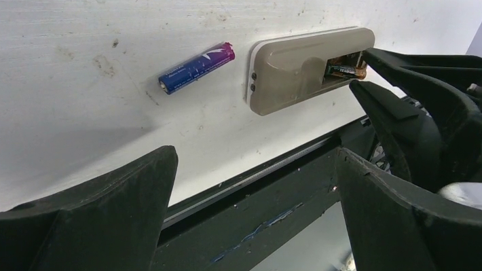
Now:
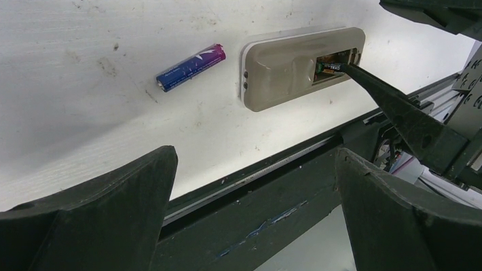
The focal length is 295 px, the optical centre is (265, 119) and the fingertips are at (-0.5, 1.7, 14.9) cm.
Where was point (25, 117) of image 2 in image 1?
[7, 122]
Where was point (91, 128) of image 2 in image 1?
[84, 133]
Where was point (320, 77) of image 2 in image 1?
[328, 79]
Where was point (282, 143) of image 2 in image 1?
[284, 146]
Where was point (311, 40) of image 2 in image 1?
[323, 40]
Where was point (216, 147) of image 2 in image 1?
[217, 151]
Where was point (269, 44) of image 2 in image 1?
[280, 44]
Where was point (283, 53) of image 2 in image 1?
[294, 54]
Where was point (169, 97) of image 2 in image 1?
[171, 99]
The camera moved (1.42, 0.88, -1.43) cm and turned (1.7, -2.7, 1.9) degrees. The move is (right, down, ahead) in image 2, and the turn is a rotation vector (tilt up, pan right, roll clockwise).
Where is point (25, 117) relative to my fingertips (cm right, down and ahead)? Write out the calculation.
In image 1: (7, 122)
Lens distortion: small
Corrected for the turn = (7, 122) rotated by (-1.7, 2.7, -1.9) degrees = (31, 138)
Parallax in y = 138 − 117 = 21 px
Pixels from centre = 138 − 119 = 19 px
Depth = (focal length × move down − pixels from centre × move ahead) ÷ parallax = (295 × 0.88 − 19 × (-1.43)) ÷ 21 = (259.6 − (-27.17)) ÷ 21 = 286.77 ÷ 21 = 13.7 cm
Right of the camera ≈ -11.3 cm
Down from the camera ≈ -0.1 cm
Offset = (right, down, depth) − fingertips = (-11.3, -0.1, 13.7) − (-0.5, 1.7, 14.9) = (-10.8, -1.8, -1.2) cm
Between the fingers? no
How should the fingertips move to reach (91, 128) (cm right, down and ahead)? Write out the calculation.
In image 1: (84, 133)
Lens distortion: small
Corrected for the turn = (84, 133) rotated by (-1.7, 2.7, -1.9) degrees = (103, 147)
Parallax in y = 147 − 128 = 19 px
Pixels from centre = 147 − 119 = 28 px
Depth = (focal length × move down − pixels from centre × move ahead) ÷ parallax = (295 × 0.88 − 28 × (-1.43)) ÷ 19 = (259.6 − (-40.04)) ÷ 19 = 299.64 ÷ 19 = 15.8 cm
Right of the camera = (x − centre x) × depth ÷ focal length = (91 − 265) × 15.8 ÷ 295 = -9.3 cm
Down from the camera = (y − centre y) × depth ÷ focal length = (128 − 119) × 15.8 ÷ 295 = 0.5 cm
Offset = (right, down, depth) − fingertips = (-9.3, 0.5, 15.8) − (-0.5, 1.7, 14.9) = (-8.8, -1.2, 0.9) cm
Between the fingers? no
